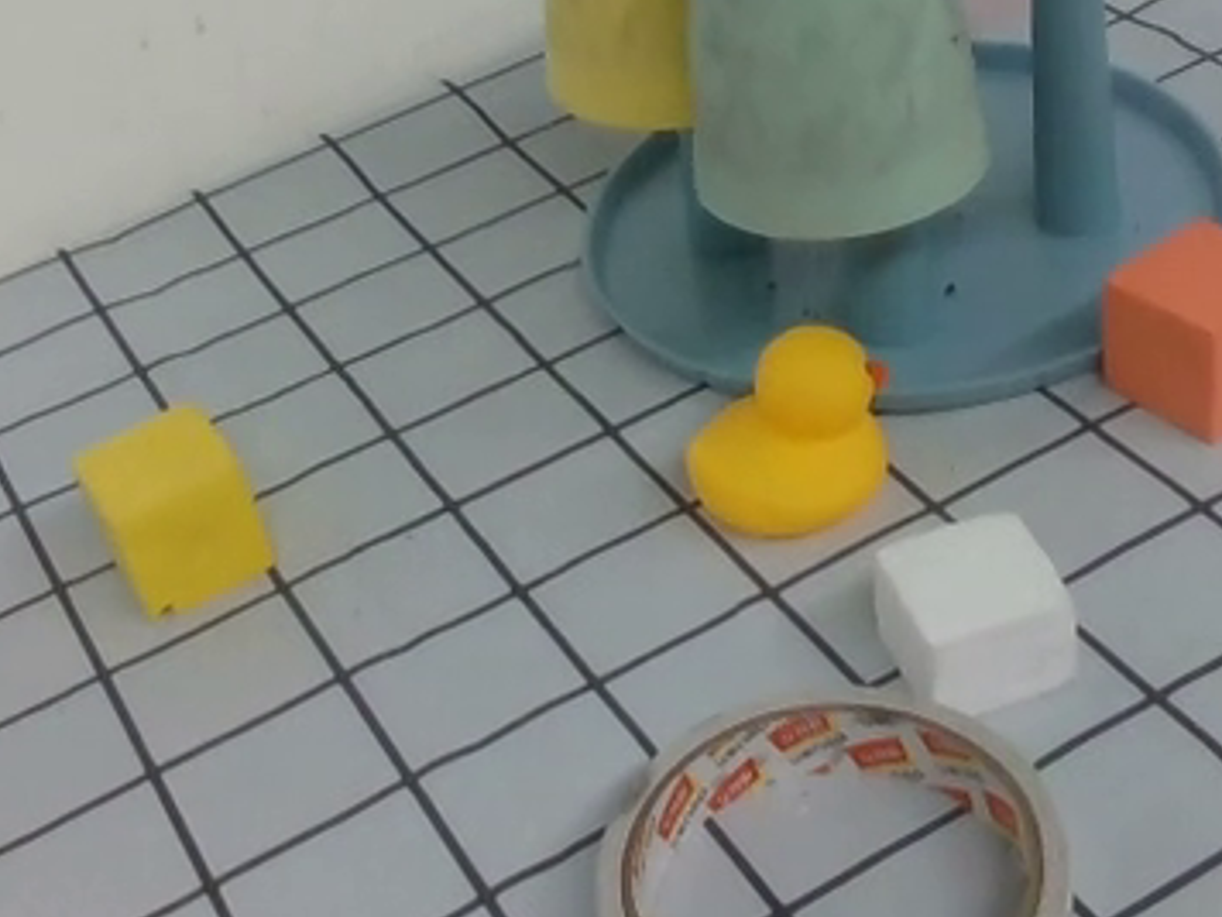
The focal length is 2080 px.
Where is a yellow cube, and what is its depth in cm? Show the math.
Pixel: (166, 485)
Opposite edges: (135, 425), (218, 591)
Size in pixels = √((218 − 135)² + (591 − 425)²) = 186 px
Actual size ≈ 4.7 cm
Distance from the camera = focal length × actual size ÷ size in pixels = 2080 × 4.7 ÷ 186 = 52.6 cm
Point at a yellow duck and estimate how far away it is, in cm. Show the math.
Pixel: (784, 461)
Opposite edges: (736, 527), (870, 357)
Size in pixels = √((870 − 736)² + (527 − 357)²) = 216 px
Actual size ≈ 5.3 cm
Distance from the camera = focal length × actual size ÷ size in pixels = 2080 × 5.3 ÷ 216 = 51.0 cm
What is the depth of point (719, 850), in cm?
43.6
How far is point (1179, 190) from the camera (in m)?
0.608
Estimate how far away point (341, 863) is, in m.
0.451
